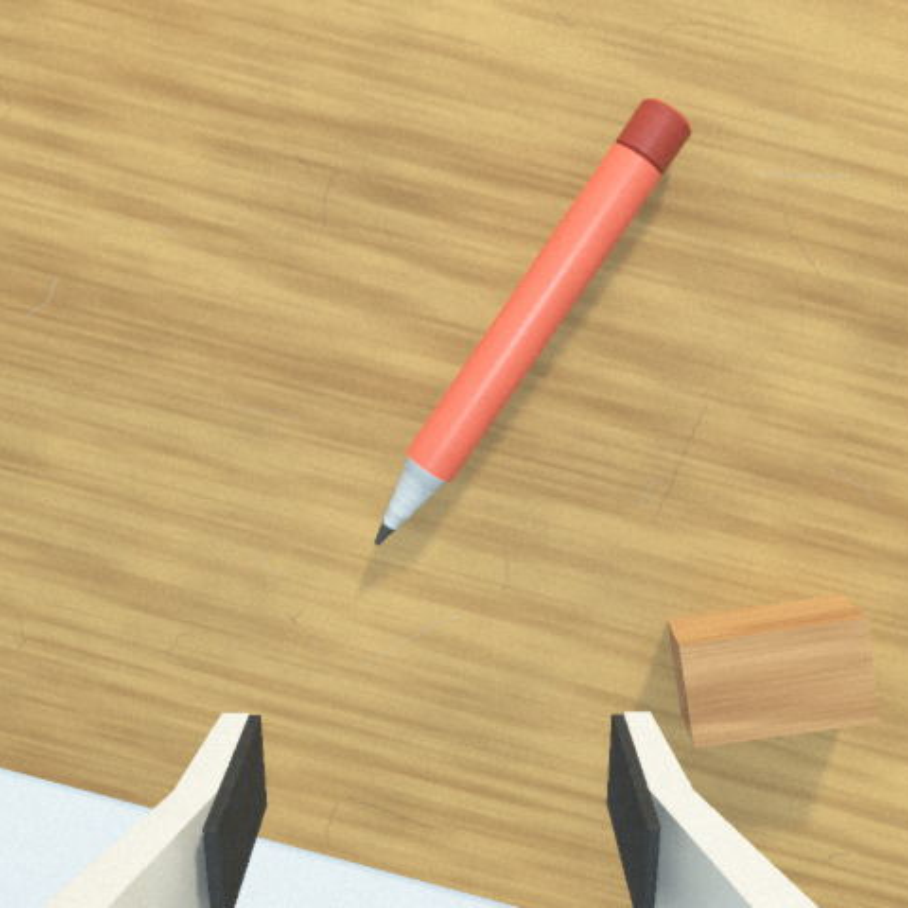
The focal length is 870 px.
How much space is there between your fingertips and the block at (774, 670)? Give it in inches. 3.7 inches
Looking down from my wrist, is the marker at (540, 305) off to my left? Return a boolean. false
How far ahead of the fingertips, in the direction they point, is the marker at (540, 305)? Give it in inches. 2.6 inches
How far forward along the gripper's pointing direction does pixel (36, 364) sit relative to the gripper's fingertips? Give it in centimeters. 8.6 centimeters
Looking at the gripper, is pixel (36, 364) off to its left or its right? left
